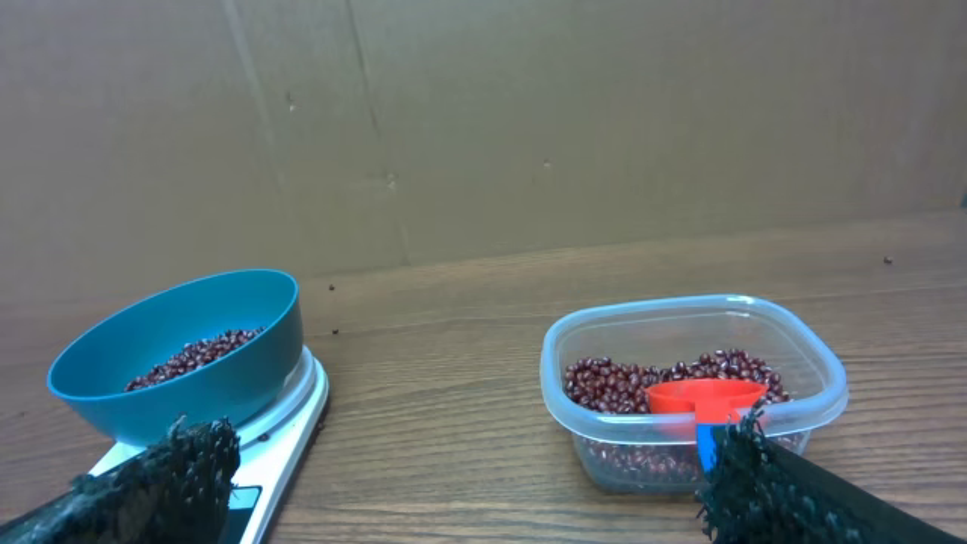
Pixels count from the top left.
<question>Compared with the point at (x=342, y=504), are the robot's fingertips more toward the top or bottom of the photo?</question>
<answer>top</answer>
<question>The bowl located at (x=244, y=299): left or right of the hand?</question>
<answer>left</answer>
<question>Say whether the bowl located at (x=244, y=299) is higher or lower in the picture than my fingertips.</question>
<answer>higher</answer>
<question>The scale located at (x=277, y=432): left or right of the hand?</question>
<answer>left</answer>
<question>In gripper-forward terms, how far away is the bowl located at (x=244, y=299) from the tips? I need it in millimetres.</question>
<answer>311 mm</answer>
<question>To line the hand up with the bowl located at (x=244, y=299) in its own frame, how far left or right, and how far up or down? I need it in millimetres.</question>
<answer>left: 212 mm, down: 134 mm</answer>
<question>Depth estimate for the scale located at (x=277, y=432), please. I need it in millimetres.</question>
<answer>352 mm</answer>
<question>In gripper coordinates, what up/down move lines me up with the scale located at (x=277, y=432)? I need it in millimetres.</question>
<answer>down: 182 mm</answer>
